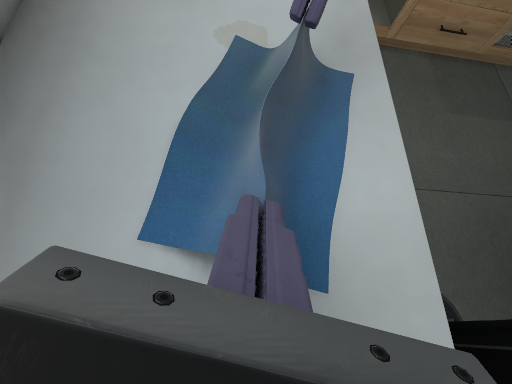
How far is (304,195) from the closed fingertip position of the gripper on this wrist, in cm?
9.3

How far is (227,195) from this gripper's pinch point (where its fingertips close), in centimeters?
5.4

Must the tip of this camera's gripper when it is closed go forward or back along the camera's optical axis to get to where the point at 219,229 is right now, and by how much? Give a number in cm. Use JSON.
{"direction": "forward", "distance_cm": 3.0}

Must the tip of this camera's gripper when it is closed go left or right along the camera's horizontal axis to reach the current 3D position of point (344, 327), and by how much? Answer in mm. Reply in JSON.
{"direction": "right", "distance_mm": 21}

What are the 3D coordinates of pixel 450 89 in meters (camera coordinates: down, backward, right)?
(-0.610, -1.772, 1.158)

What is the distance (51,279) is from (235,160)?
7.88 inches

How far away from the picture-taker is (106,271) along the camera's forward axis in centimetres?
6.8

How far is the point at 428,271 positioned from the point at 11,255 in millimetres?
326

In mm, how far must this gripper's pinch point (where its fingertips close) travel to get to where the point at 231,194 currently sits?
49

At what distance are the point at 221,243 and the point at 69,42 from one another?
299 millimetres

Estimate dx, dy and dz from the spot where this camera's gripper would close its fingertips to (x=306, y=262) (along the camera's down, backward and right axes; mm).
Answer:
(43, -56, 40)

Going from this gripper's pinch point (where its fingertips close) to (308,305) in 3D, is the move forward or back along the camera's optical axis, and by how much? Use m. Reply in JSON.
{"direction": "back", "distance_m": 0.091}

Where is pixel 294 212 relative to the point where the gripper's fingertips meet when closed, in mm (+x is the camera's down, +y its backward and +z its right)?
(3, -71, 33)

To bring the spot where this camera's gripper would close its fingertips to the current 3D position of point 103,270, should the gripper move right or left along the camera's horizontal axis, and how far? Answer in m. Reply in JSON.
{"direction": "left", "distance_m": 0.035}

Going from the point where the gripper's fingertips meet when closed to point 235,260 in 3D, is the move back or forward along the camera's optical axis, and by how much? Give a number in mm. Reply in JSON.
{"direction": "back", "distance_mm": 79}

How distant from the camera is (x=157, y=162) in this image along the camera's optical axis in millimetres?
257

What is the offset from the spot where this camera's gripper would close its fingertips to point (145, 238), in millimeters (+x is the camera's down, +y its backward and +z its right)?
(21, -42, -85)

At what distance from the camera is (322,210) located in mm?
264

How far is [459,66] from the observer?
188.2cm

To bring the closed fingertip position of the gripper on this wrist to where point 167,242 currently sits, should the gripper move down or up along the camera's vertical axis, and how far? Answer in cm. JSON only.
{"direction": "down", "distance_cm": 2.4}
